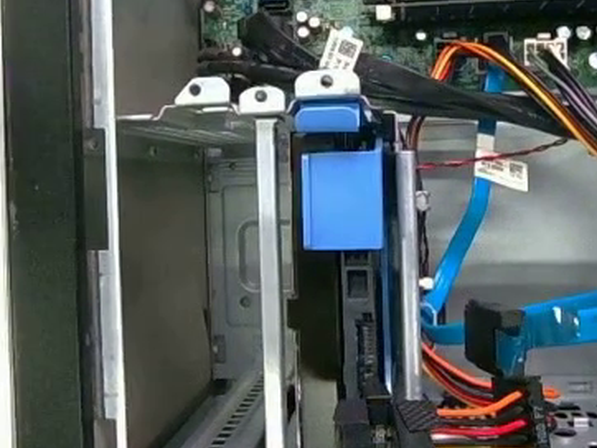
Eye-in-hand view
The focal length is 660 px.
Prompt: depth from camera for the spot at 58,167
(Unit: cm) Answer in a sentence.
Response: From the lens, the spot at 58,167 is about 16.9 centimetres away.

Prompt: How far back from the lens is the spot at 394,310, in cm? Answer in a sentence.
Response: The spot at 394,310 is at a depth of 18.6 centimetres.

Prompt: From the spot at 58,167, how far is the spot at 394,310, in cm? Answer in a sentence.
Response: Measured point to point, the spot at 58,167 and the spot at 394,310 are 9.8 centimetres apart.

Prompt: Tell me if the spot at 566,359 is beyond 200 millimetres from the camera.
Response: yes

